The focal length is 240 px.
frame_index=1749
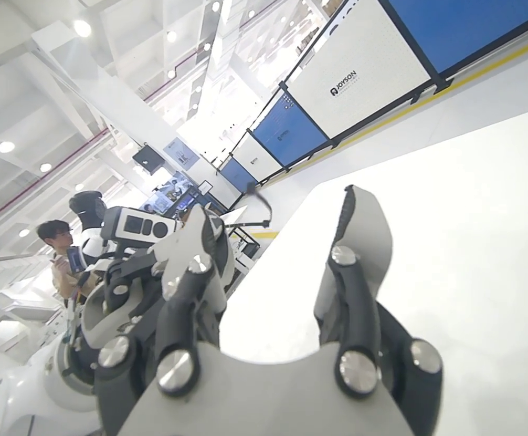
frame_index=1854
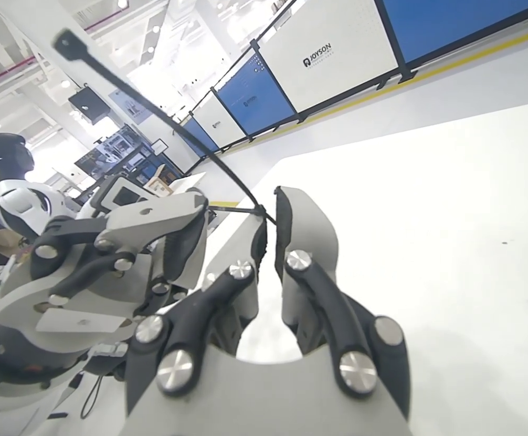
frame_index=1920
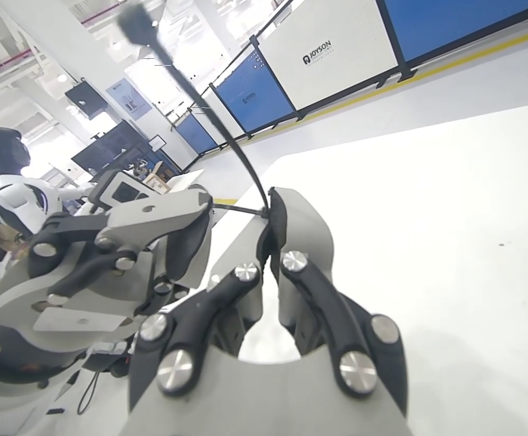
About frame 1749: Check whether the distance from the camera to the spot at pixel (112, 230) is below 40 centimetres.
Yep.
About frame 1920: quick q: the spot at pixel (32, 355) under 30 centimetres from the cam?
Yep.
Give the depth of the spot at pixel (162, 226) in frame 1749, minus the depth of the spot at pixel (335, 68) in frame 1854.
-205.4 centimetres.
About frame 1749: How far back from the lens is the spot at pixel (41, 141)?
416.9 centimetres.
